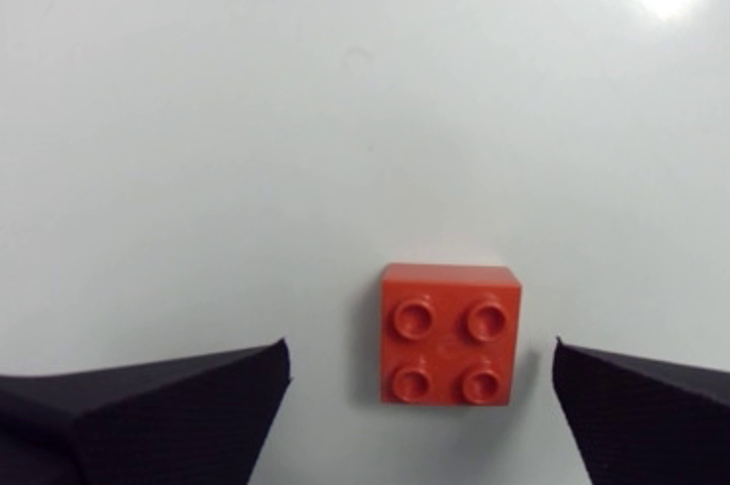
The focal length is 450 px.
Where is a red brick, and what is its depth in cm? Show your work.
Location: (452, 334)
Edges: (381, 333), (516, 337)
Size in the image = sqrt((516 - 381)^2 + (337 - 333)^2) = 135 px
Actual size: about 3.1 cm
Depth = focal length * actual size / size in the image = 450 * 3.1 / 135 = 10.3 cm
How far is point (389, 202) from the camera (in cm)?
11.6
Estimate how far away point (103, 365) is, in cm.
12.6
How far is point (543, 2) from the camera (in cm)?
10.6
